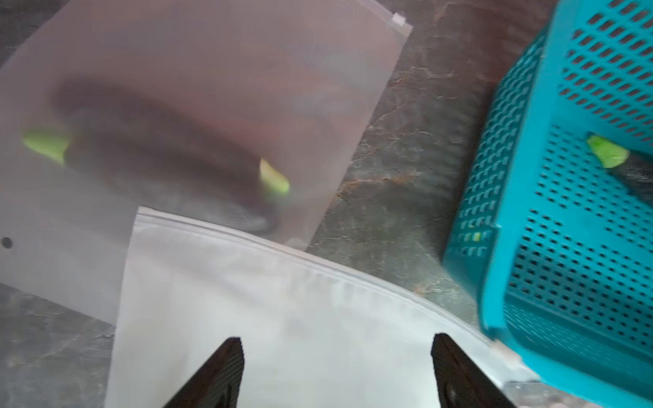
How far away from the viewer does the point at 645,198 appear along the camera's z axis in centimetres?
25.8

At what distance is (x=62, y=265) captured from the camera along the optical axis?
0.663 feet

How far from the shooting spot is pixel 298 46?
23.1 cm

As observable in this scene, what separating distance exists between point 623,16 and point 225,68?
0.31 metres

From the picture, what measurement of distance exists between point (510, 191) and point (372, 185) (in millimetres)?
115

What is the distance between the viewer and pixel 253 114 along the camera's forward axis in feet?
0.74

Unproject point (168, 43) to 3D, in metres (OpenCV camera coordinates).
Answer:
(-0.129, -0.123, 0.218)

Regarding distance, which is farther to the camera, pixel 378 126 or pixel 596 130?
pixel 596 130

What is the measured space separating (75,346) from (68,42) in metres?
0.22

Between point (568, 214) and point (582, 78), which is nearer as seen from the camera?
point (582, 78)

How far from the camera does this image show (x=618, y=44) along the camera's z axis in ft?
0.65

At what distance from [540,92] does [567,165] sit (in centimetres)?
17.6

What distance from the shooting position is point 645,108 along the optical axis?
0.761ft

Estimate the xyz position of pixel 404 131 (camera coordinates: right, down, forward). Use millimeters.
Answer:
(74, -64, 244)

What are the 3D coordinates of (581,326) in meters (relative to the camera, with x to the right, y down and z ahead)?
(0.257, 0.116, 0.253)

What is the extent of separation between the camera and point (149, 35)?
216 millimetres

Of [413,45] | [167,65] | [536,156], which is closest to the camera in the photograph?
[536,156]

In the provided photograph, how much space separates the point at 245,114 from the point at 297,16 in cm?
9.7

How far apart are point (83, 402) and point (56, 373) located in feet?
0.09

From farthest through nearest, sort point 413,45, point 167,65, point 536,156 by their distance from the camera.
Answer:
point 413,45
point 167,65
point 536,156

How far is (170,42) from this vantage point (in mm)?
218

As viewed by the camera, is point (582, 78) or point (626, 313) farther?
point (626, 313)

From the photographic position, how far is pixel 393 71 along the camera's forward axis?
246 millimetres
